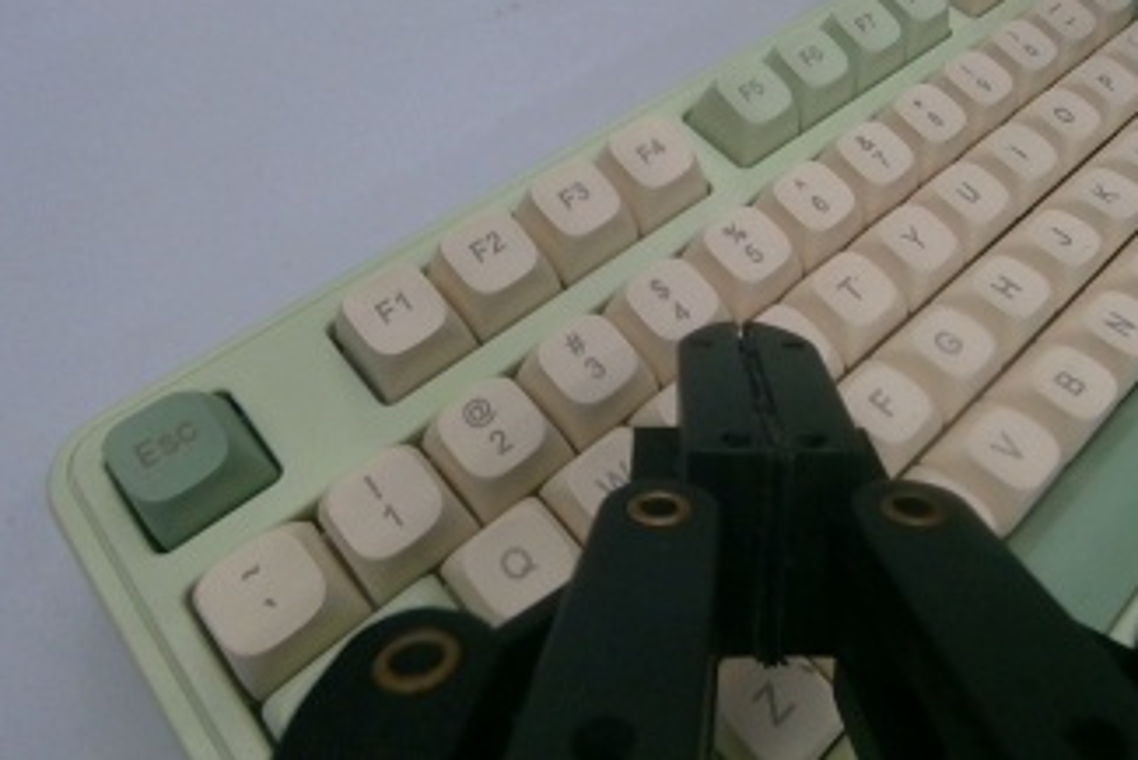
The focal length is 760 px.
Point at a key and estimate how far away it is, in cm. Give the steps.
Pixel: (278, 604)
Edges: (235, 549), (314, 656)
Apparent span = √((314 − 235)² + (656 − 549)²) = 133 px
True span ≈ 1.8 cm
Distance from the camera = focal length × true span / apparent span = 760 × 1.8 / 133 = 10.3 cm
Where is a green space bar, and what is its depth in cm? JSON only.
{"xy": [1094, 537], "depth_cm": 11.9}
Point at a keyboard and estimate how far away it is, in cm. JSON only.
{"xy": [1031, 176], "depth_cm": 16.0}
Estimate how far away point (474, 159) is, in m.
0.20
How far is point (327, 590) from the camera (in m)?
0.10
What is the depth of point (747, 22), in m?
0.24
